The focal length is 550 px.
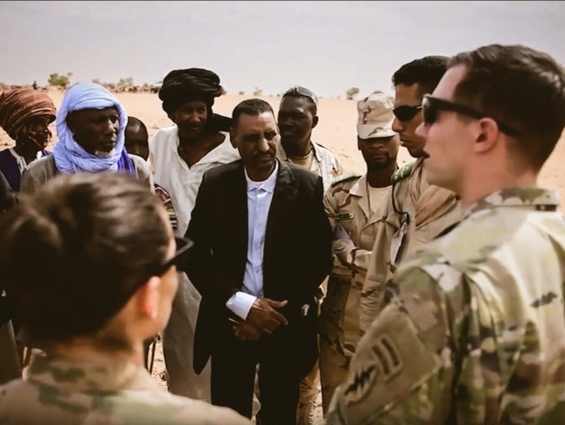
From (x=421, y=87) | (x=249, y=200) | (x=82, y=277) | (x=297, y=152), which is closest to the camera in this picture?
(x=82, y=277)

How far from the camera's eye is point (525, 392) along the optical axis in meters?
1.18

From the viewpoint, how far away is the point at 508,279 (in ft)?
3.70

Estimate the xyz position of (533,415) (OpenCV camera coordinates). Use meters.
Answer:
(0.55, 0.44, 1.20)

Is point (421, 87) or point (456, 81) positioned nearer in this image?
point (456, 81)

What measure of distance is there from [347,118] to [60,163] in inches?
970

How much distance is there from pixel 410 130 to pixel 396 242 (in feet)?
1.62

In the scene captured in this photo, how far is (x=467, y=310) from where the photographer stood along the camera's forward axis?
43.8 inches

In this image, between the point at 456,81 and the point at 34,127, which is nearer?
the point at 456,81

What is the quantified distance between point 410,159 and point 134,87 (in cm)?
2382

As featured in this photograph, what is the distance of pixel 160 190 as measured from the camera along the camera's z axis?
3531mm

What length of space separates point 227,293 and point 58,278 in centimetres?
190

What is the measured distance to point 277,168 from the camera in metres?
3.00

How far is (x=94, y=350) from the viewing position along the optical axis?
3.39 ft

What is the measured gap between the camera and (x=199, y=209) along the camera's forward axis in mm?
2992

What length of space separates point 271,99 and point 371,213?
34.2 meters

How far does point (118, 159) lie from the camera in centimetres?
314

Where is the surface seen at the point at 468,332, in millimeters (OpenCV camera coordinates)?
(379, 243, 1118)

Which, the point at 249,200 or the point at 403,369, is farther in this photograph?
the point at 249,200

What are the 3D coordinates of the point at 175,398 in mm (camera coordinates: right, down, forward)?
(-203, 353, 1041)

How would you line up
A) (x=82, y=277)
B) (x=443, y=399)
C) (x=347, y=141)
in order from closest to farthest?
(x=82, y=277)
(x=443, y=399)
(x=347, y=141)

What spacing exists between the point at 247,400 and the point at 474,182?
216cm

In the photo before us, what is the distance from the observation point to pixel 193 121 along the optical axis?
3.63 metres
